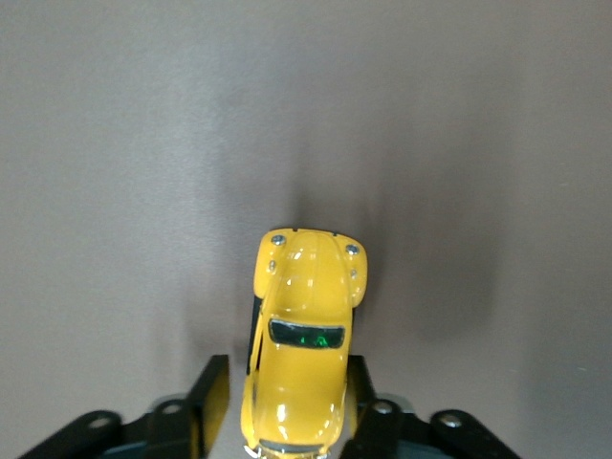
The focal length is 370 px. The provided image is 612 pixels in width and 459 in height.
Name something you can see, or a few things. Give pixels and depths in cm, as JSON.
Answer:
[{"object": "car", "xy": [300, 316], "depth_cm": 13.7}]

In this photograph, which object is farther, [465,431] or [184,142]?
[184,142]

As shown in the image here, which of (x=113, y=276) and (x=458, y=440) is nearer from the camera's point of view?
(x=458, y=440)

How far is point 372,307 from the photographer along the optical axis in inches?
6.89

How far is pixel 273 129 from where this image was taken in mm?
162

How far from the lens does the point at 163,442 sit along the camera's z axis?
93 millimetres

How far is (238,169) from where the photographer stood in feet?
0.54

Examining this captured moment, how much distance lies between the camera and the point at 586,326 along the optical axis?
182mm

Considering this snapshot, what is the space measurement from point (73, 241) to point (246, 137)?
0.296 ft

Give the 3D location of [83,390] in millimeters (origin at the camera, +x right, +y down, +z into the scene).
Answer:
(-106, 74, 173)

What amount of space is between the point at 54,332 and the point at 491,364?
0.21 meters

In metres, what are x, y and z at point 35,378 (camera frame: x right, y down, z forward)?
(-0.127, 0.067, 0.171)

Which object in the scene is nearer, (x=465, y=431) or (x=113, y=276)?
(x=465, y=431)

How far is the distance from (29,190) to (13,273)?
38 millimetres

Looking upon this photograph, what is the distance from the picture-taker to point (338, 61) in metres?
0.16

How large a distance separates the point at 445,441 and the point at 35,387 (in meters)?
0.18

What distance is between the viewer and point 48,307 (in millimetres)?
167

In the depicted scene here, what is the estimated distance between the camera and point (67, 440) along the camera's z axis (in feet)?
0.33
